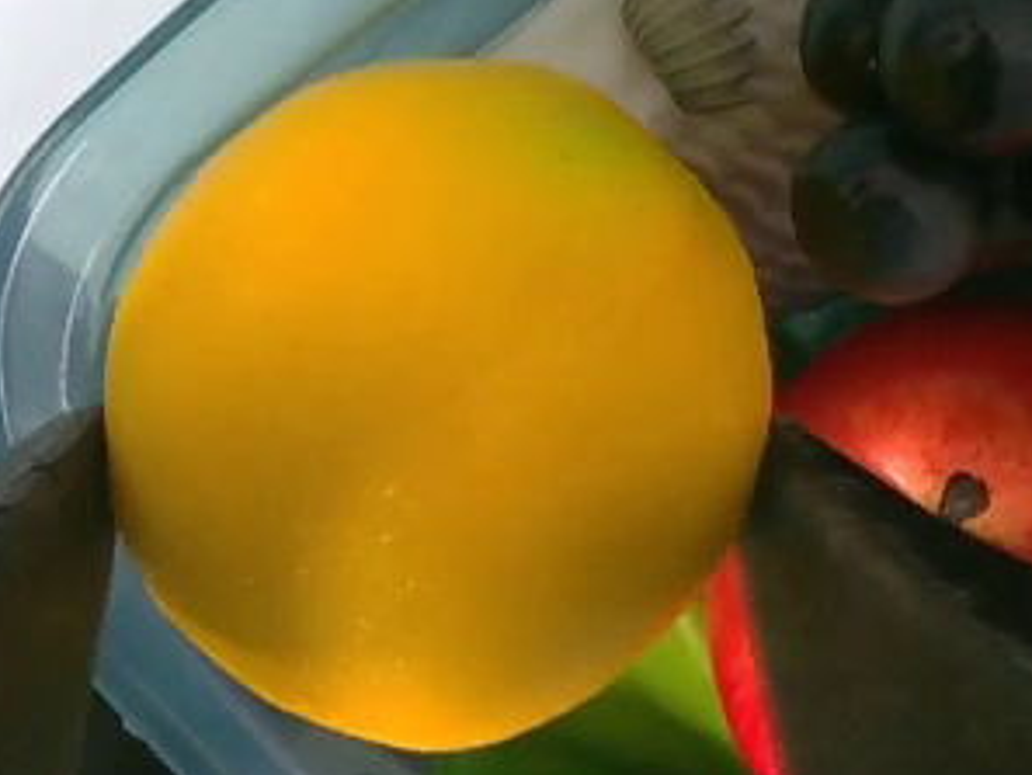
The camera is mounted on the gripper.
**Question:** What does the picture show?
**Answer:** A round yellow fruit is held between two dark gripper fingers, with other fruit and a clear bluish container behind it.

**Question:** gripper aperture needed for the round yellow lemon at (439, 390) (centimetres)?
**Answer:** 6.4 cm

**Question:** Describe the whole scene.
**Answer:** A large, smooth yellow fruit fills the middle of the view, between two dark gripper fingers. Behind it on the right are dark round grape-like fruits and a shiny red fruit with a short stem, with something bright green and red below. The edge of a clear bluish container runs along the left side.

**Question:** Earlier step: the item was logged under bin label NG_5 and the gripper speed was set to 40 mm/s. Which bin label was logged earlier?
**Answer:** The bin label logged earlier was NG_5.

